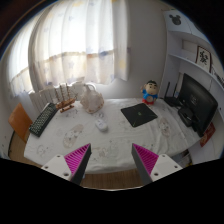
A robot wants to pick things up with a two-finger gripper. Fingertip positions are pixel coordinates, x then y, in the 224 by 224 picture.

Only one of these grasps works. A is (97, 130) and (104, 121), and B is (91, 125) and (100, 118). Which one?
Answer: A

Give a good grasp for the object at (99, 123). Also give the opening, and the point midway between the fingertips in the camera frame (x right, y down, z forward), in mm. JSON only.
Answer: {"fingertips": [[97, 129], [108, 127]], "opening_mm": 76, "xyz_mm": [-57, 106, 541]}

